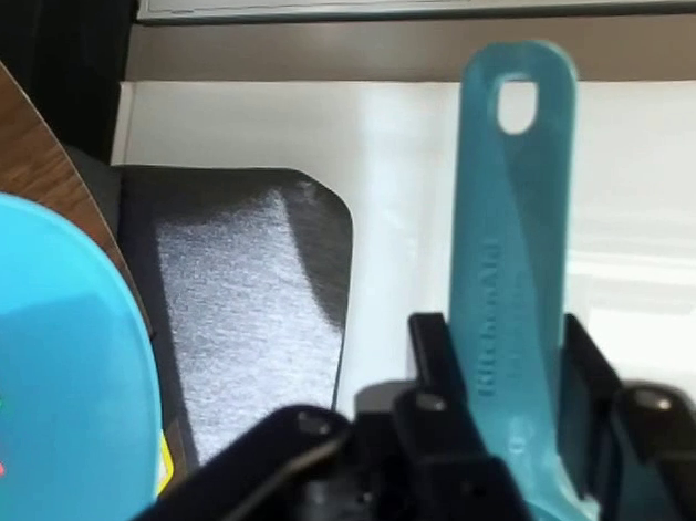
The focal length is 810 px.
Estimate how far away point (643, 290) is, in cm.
121.4
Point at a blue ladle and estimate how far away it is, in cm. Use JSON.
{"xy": [512, 250], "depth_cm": 16.2}
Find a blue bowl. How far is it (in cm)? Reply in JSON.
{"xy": [80, 428], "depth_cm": 27.5}
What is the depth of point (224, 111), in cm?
161.2
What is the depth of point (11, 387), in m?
0.268
